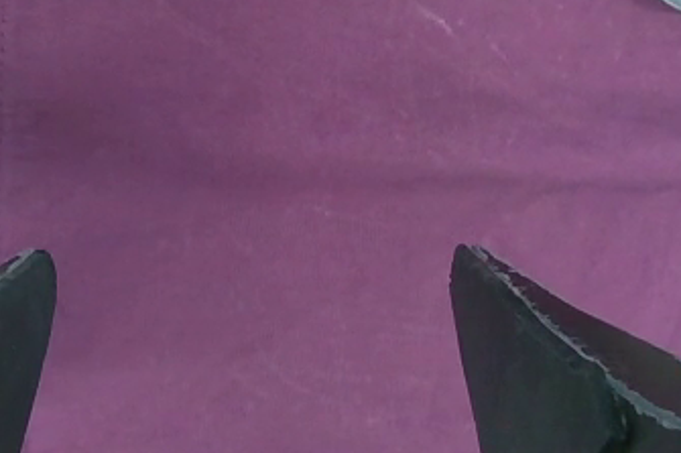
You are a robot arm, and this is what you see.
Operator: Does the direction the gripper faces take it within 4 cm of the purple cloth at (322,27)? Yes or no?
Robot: Yes.
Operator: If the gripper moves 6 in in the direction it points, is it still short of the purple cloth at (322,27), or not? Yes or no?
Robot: No.
